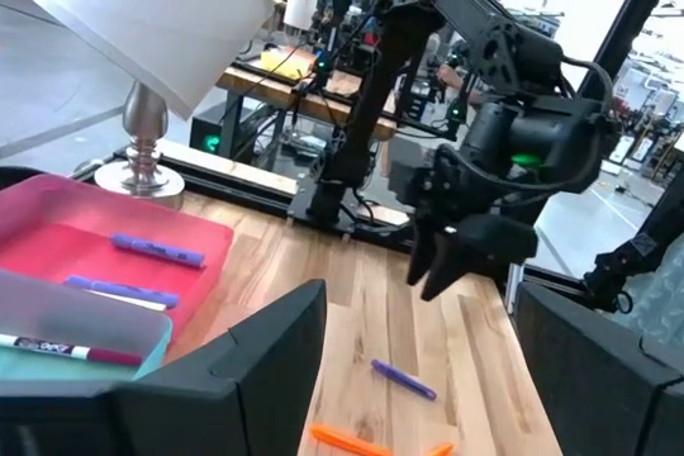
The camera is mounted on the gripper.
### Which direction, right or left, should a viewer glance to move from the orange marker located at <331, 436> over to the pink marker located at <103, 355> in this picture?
left

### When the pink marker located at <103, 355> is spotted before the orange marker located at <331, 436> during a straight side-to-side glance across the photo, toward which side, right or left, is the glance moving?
right

